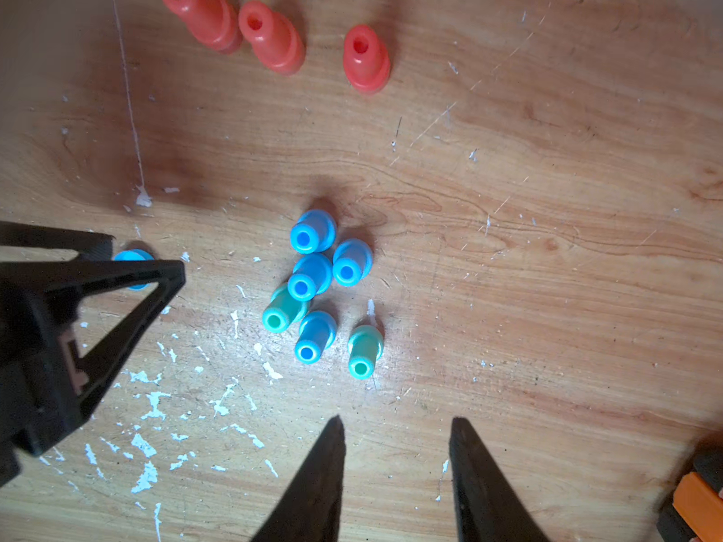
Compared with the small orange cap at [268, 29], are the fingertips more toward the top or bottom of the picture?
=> Bottom.
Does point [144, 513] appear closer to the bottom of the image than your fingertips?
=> Yes.
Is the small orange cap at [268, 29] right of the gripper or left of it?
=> Left.
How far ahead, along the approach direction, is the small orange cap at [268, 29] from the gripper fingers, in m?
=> 0.117 m.
